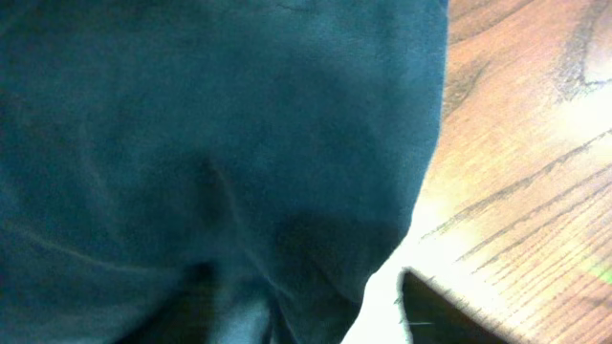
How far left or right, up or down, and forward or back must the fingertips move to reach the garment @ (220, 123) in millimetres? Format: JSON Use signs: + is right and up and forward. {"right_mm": -33, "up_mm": 36, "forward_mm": 45}
